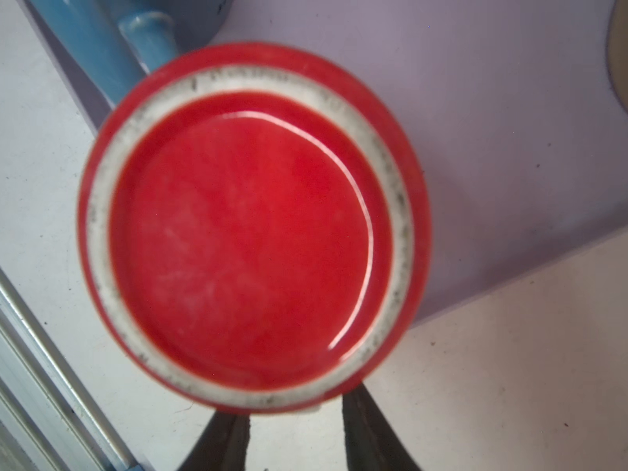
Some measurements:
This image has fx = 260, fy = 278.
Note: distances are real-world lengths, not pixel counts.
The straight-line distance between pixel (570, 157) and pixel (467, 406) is 13.8cm.
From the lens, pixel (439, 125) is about 13.4cm away.
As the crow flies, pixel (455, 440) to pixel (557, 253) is 11.8cm.
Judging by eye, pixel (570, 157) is 14.0cm from the camera.
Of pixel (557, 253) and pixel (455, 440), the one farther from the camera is pixel (455, 440).
